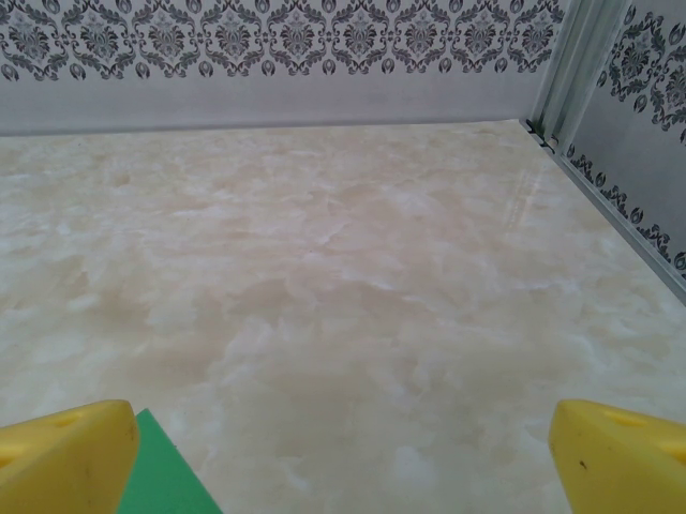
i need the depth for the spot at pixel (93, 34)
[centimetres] 35.7 centimetres
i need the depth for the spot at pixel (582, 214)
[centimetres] 31.7 centimetres
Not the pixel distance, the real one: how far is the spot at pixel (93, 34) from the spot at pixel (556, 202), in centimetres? 40.9 centimetres
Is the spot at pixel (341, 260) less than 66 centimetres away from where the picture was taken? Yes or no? yes
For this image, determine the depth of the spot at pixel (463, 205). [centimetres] 31.6 centimetres
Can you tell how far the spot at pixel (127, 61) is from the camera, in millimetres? 371 millimetres
